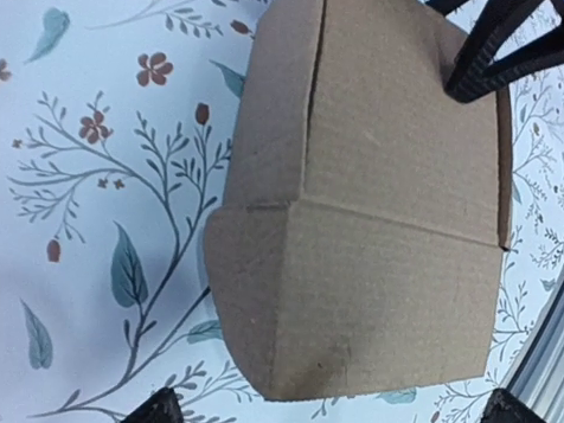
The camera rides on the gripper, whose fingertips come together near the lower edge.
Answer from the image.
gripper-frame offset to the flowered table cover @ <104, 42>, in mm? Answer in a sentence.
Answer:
The fingertips will meet the flowered table cover @ <104, 42> after a gripper-frame move of 96 mm to the left, 90 mm up and 95 mm forward.
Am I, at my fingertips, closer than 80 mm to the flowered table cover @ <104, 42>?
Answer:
no
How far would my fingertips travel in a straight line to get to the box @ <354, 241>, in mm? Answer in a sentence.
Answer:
The straight-line distance between the gripper tips and the box @ <354, 241> is 52 mm.
